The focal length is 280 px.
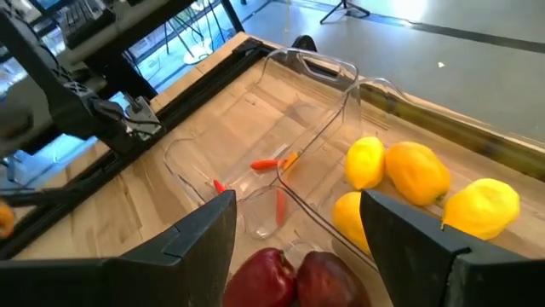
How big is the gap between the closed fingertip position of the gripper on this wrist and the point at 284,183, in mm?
305

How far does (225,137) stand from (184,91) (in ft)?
0.72

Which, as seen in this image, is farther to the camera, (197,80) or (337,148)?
(197,80)

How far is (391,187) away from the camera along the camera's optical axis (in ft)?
1.11

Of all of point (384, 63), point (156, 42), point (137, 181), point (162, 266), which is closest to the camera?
point (162, 266)

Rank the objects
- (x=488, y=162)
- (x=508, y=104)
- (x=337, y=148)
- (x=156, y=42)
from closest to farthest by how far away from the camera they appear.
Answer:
(x=488, y=162) < (x=337, y=148) < (x=508, y=104) < (x=156, y=42)

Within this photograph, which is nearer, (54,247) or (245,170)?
(245,170)

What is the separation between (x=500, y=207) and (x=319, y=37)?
89.81 inches

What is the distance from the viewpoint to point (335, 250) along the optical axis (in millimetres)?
327

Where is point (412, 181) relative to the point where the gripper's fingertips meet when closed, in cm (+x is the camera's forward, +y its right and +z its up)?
(18.5, 13.2, -1.0)

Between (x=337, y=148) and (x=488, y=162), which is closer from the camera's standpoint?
(x=488, y=162)

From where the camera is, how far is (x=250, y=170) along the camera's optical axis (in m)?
0.46

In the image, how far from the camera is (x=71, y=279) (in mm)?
35

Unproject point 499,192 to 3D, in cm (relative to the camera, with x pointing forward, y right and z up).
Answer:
(25.7, 20.7, -3.6)

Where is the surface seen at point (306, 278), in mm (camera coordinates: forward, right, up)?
(261, 27, -117)

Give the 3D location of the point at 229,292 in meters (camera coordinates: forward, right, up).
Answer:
(0.278, -0.049, -0.139)

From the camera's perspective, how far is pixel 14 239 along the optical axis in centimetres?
54.8

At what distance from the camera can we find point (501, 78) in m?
1.42

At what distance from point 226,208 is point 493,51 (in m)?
2.00

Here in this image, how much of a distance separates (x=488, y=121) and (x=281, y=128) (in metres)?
1.27

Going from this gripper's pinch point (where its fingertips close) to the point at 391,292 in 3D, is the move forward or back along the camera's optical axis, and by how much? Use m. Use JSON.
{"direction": "back", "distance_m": 0.024}

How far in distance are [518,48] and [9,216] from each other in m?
2.10

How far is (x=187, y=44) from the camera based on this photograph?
3021 mm

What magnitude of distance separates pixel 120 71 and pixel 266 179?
64.1cm

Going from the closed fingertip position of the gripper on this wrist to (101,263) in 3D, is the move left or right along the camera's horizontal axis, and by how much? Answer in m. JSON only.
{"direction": "left", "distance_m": 0.034}

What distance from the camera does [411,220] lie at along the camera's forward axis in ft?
0.25

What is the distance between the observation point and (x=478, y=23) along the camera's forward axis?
1721 millimetres
